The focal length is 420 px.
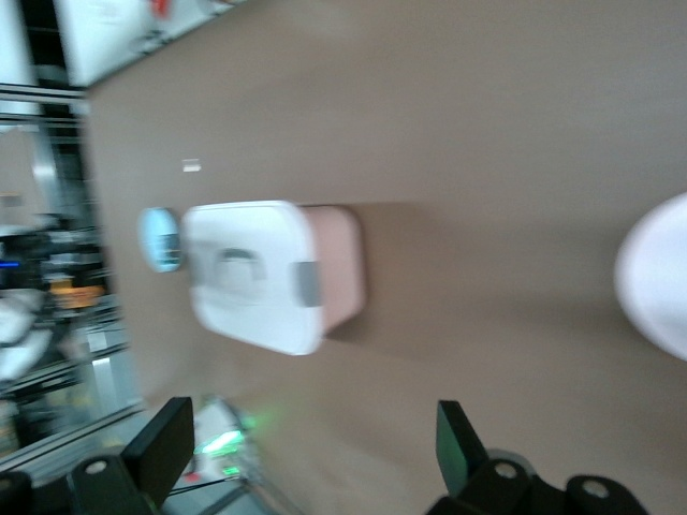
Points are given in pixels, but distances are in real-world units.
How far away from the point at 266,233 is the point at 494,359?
1.243ft

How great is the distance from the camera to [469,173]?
552mm

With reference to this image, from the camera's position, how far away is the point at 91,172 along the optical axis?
4.916 ft

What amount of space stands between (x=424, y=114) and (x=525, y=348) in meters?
0.346

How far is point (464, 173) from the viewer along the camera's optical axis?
557 mm

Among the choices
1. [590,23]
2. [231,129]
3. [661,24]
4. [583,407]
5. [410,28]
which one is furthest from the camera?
[231,129]

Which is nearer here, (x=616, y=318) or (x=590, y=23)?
(x=590, y=23)

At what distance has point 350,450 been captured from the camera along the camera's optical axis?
831mm

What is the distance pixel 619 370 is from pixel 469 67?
0.409m

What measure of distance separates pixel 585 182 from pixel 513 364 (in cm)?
25.3

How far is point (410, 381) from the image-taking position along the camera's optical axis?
69.0cm

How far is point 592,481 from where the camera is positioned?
9.8 cm

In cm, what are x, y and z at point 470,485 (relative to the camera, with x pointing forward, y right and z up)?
(10.1, 3.1, -5.6)

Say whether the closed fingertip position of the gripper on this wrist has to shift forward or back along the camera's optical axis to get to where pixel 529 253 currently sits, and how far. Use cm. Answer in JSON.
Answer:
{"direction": "forward", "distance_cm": 35.6}

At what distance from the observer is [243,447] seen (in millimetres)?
1107

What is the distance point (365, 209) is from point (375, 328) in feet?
0.675

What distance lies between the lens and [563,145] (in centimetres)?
47.0

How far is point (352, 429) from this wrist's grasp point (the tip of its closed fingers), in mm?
707

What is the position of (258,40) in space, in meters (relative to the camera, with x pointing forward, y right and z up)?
(0.777, -0.166, 0.413)

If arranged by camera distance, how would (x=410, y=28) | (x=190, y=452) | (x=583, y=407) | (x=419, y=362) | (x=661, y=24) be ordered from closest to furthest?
(x=190, y=452) < (x=661, y=24) < (x=583, y=407) < (x=410, y=28) < (x=419, y=362)

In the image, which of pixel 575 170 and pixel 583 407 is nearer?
pixel 575 170

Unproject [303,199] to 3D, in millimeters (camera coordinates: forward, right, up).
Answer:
(780, -80, 113)

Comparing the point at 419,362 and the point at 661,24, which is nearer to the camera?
the point at 661,24

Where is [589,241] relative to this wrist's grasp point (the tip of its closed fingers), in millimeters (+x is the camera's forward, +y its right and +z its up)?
(308, 290, 79)

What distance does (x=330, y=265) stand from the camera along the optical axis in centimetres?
62.6

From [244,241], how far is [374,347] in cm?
28.7

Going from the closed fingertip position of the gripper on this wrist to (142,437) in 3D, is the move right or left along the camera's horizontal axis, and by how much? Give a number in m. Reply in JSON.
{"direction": "left", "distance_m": 0.049}
